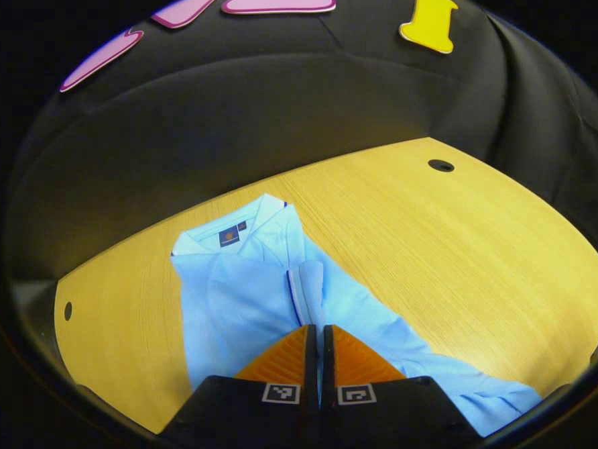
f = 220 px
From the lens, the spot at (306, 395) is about 6 cm away.
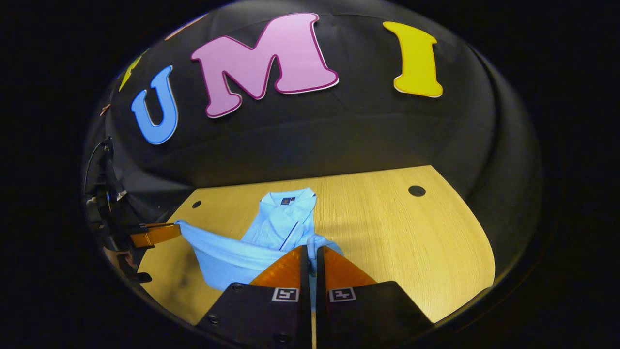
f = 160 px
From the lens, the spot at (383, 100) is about 32 cm away.
